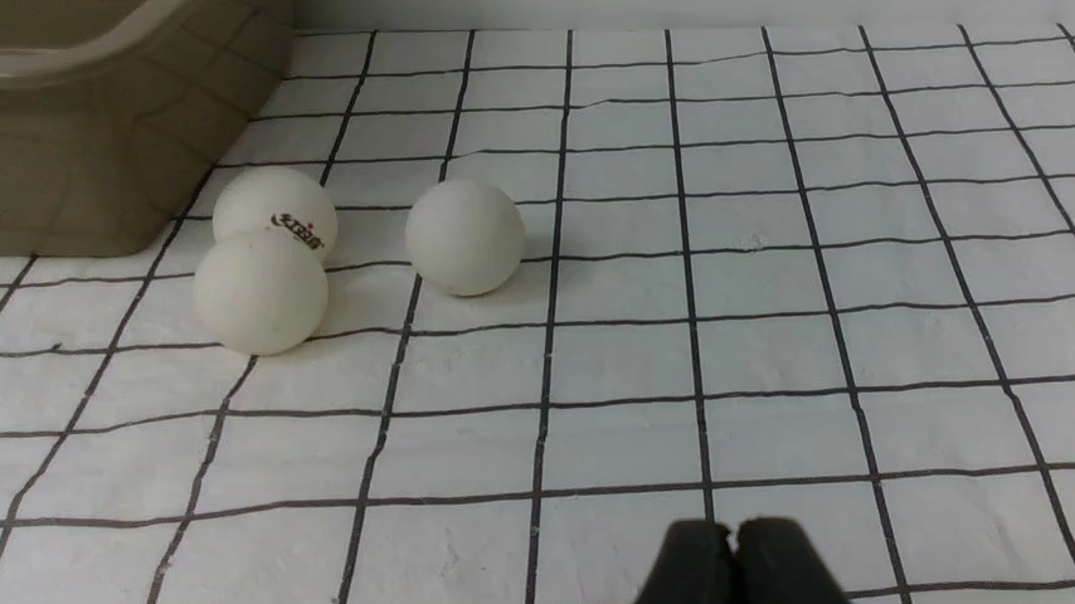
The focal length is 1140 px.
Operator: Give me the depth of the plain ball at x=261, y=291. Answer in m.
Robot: 0.352 meters.
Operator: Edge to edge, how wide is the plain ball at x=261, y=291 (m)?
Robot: 0.039 meters.
